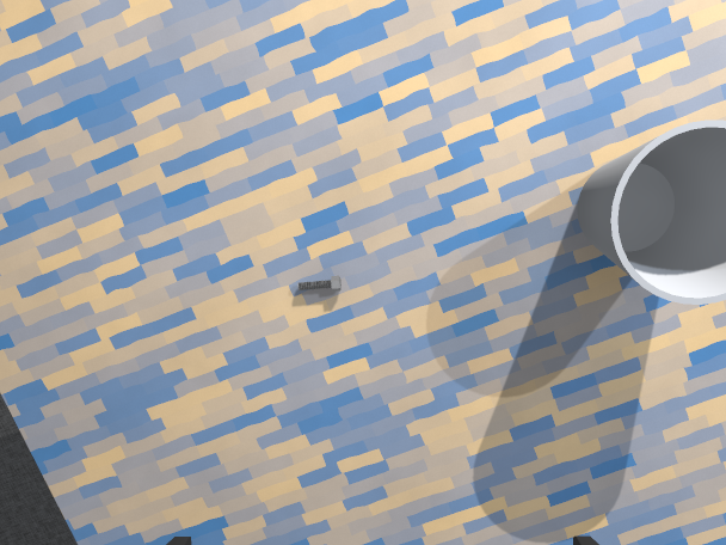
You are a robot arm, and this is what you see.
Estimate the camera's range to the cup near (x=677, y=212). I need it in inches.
12.0 inches
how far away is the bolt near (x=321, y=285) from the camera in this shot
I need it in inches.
12.5 inches
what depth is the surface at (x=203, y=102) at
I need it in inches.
12.2 inches
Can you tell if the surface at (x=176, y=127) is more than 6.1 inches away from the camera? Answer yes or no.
yes
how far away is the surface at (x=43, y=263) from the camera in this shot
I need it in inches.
12.9 inches
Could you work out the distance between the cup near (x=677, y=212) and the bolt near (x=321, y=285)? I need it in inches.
8.0 inches
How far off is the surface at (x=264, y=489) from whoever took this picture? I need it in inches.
13.6 inches
